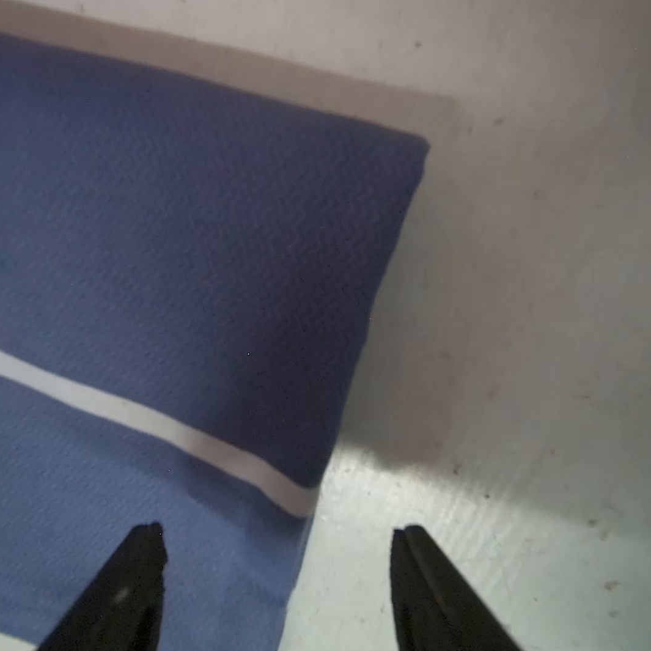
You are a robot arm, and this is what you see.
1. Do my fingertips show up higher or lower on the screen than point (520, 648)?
higher
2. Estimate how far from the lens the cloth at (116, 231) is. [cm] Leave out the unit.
9.2
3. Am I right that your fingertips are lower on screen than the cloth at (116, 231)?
yes
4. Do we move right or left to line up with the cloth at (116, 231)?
left
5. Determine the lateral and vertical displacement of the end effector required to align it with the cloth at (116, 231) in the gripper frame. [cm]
4.0 to the left and 6.3 up
